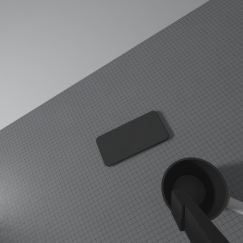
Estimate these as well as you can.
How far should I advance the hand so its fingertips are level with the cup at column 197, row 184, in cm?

25.2 centimeters

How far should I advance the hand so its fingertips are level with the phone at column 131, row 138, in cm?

31.7 centimeters

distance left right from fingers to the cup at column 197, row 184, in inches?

6.6 inches right

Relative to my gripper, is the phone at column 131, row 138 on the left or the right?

right

